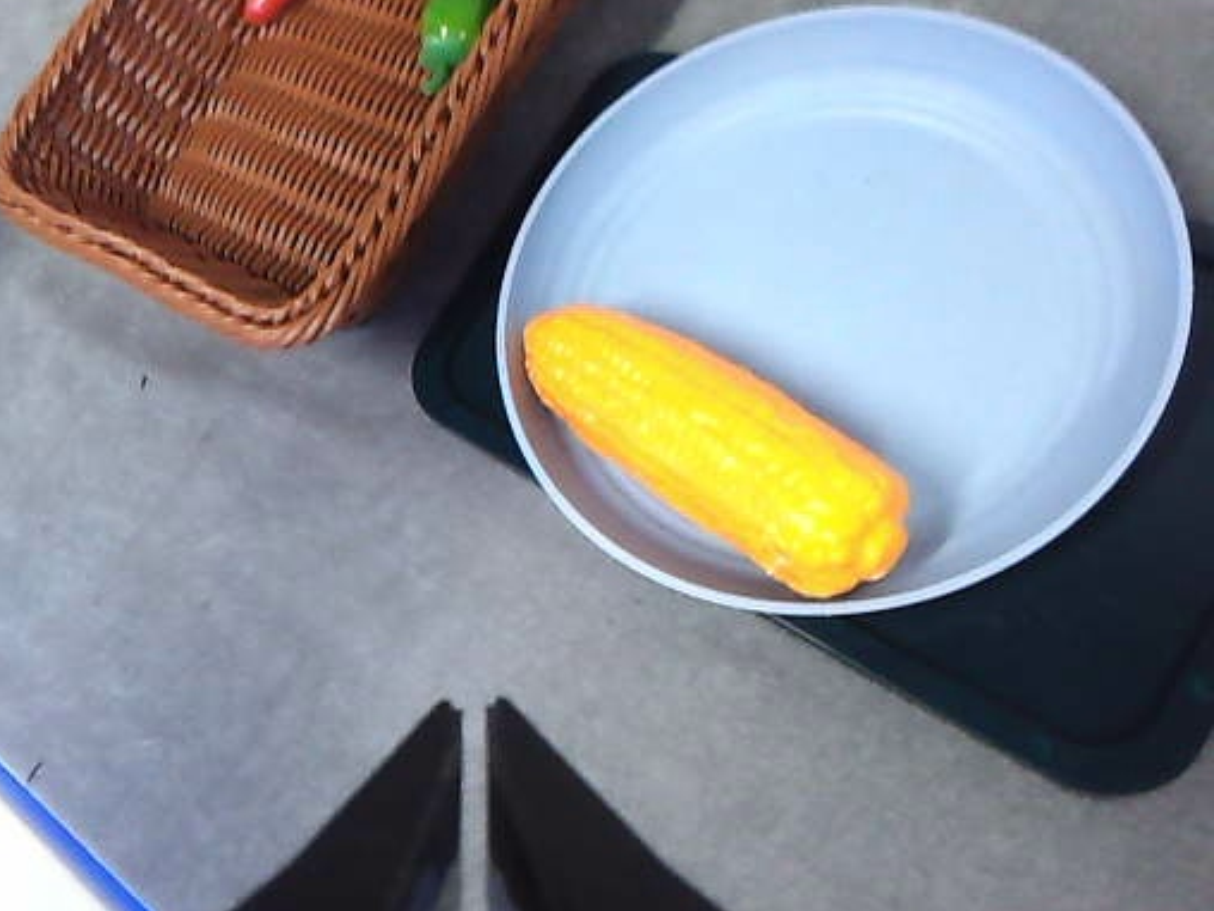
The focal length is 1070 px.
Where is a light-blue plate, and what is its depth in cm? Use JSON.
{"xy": [928, 190], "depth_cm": 35.2}
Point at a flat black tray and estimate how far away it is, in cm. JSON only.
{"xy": [1024, 677], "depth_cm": 29.6}
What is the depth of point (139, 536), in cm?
42.8
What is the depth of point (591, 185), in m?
0.382
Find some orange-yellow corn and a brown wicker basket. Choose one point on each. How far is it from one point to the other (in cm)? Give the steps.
Orange-yellow corn: at (713, 443), depth ≈ 30.6 cm
Brown wicker basket: at (199, 261), depth ≈ 41.7 cm
Offset across the image ≈ 18.8 cm
Depth offset = 41.7 − 30.6 = 11.1 cm
Total distance = √(offset across the image² + depth offset²) = √(18.8² + 11.1²) = 21.8 cm
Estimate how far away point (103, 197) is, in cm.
46.9
